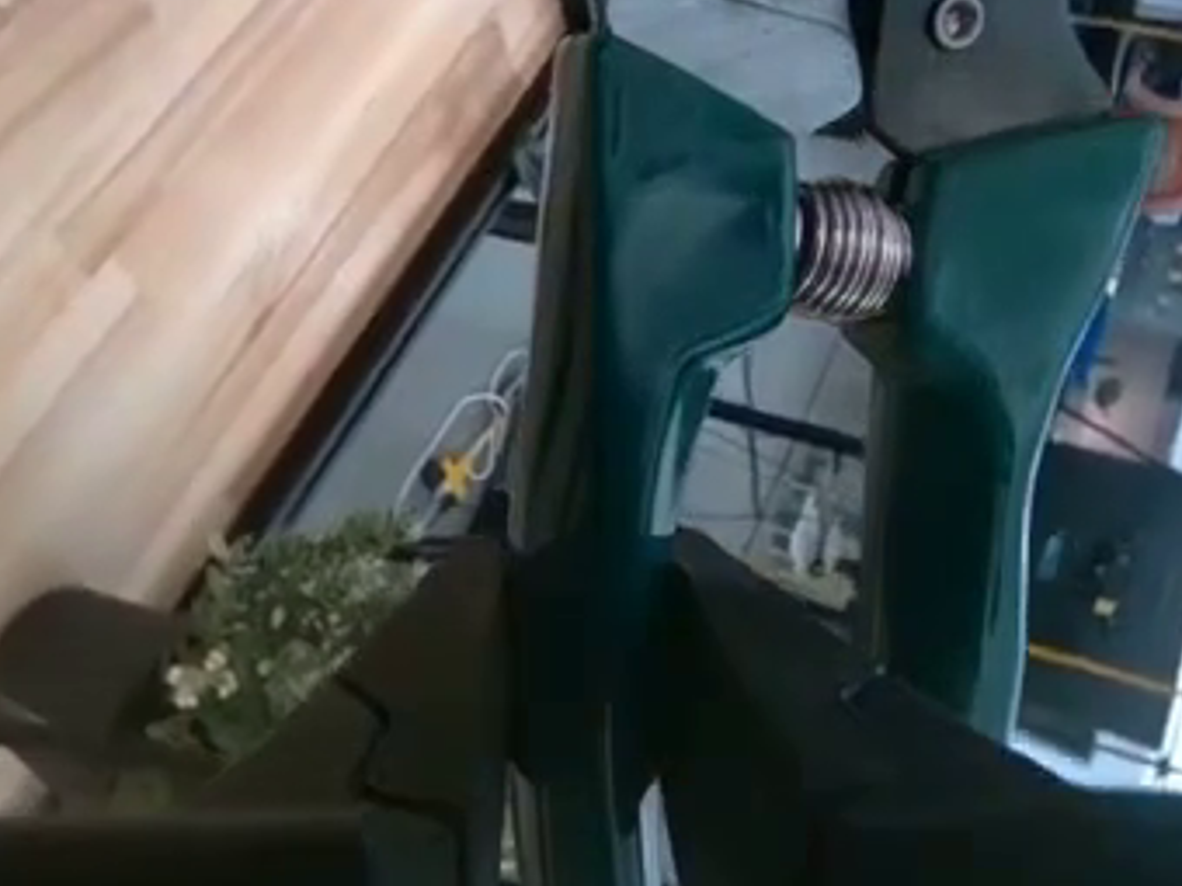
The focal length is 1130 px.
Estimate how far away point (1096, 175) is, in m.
0.092
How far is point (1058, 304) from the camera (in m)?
0.092
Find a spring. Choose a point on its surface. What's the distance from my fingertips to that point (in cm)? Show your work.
Where the fingertips would meet: pixel (571, 582), depth ≈ 10.9 cm
Spring: pixel (856, 241), depth ≈ 8.8 cm
Forward = object depth − fingertip depth = 8.8 − 10.9 = -2.1 cm
Right of the fingertips ≈ 2.0 cm
Down from the fingertips ≈ -3.0 cm
Total distance = √(forward² + right² + down²) = √((-2.1)² + 2.0² + (-3.0)²) = 4.2 cm
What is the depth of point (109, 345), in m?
0.432
